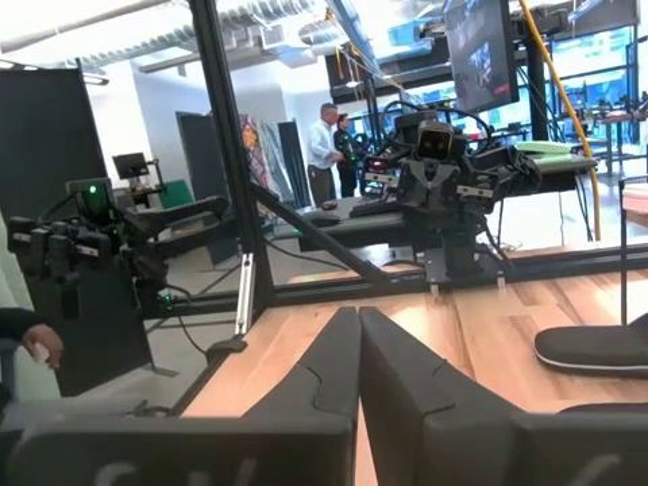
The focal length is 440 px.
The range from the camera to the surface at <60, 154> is 1744 millimetres.
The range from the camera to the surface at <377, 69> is 4684 millimetres.
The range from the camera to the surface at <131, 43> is 4359 millimetres.
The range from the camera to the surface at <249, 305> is 757 millimetres.
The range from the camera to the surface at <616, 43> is 4038 millimetres.
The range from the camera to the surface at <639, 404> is 384 millimetres.
